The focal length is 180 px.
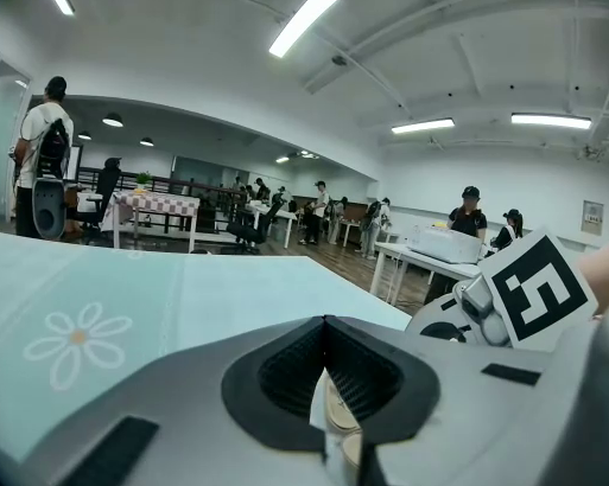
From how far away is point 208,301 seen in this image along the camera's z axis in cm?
30.2

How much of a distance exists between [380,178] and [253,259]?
4.915 metres

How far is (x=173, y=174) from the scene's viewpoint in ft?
13.486

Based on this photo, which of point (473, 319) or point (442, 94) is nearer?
point (473, 319)

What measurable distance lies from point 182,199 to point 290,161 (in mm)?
3945

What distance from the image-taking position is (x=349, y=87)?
259.8 centimetres

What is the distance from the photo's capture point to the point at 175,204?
169.7 centimetres

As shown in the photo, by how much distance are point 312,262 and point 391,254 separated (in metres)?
1.076

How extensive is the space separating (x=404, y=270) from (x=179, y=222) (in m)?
4.559

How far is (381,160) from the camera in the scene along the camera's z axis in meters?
4.368

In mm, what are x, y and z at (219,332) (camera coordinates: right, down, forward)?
(-126, 132, 240)

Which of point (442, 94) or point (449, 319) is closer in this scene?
point (449, 319)

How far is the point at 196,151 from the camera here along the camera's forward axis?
4.010m

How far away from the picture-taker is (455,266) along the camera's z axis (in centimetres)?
105.4

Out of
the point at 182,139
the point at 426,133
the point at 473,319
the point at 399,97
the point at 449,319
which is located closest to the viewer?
the point at 473,319

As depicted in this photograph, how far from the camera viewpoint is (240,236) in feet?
8.280

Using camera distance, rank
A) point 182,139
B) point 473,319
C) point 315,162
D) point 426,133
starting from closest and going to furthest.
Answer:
point 473,319, point 426,133, point 182,139, point 315,162

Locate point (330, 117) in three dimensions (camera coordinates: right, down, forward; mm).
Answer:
(532, -2716, 3336)

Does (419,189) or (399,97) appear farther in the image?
(419,189)

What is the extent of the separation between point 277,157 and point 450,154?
177.24 inches

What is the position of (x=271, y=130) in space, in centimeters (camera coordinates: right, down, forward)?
(-63.0, -201.8, 288.3)

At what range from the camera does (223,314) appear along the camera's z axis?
28.0 centimetres

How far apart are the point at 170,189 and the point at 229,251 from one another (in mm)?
1677
